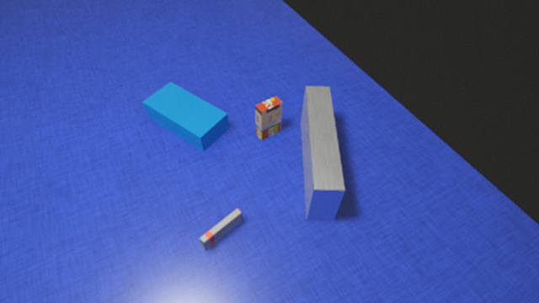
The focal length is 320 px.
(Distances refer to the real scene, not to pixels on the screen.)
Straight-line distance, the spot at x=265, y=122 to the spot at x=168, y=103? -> 15.6 centimeters.
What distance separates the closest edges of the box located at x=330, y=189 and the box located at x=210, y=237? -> 8.2 centimeters.
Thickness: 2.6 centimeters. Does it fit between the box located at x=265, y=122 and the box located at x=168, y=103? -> Yes.
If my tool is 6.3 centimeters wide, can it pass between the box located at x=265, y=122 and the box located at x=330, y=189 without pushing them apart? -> No.
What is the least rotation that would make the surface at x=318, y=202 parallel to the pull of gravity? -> 0 deg.
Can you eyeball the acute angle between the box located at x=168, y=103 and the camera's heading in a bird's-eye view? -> 55 deg.
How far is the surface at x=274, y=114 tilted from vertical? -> 0 deg.
